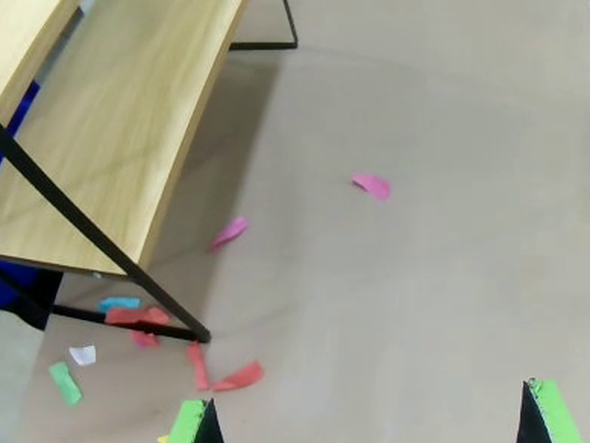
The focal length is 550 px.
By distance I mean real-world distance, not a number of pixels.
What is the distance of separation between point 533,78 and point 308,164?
0.294m

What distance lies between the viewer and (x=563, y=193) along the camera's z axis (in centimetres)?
52.8

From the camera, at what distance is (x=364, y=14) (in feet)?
2.358

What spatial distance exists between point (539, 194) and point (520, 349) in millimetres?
169

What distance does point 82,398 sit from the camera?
528 millimetres

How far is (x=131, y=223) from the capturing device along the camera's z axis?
41.8 cm

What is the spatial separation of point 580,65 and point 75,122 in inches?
22.94

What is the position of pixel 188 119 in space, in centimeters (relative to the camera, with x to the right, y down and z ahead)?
(-9.1, -8.7, 45.8)

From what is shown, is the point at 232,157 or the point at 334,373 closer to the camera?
the point at 334,373

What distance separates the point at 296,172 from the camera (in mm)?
609

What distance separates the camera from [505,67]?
62.5 centimetres

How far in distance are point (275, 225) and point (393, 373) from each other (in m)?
0.200

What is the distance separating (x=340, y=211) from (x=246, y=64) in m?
0.268

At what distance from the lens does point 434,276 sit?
1.690 ft

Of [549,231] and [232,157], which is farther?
[232,157]

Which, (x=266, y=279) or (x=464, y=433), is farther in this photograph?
(x=266, y=279)

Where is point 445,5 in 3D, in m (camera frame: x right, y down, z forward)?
(0.203, -0.300, 0.701)

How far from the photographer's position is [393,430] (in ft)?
1.486

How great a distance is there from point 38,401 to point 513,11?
763mm

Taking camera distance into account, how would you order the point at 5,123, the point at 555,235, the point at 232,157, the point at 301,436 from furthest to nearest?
the point at 232,157, the point at 555,235, the point at 301,436, the point at 5,123

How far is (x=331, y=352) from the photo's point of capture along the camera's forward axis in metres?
0.500

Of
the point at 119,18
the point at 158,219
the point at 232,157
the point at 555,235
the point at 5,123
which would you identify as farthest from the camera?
the point at 232,157

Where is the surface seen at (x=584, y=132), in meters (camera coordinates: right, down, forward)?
(0.326, -0.103, 0.559)
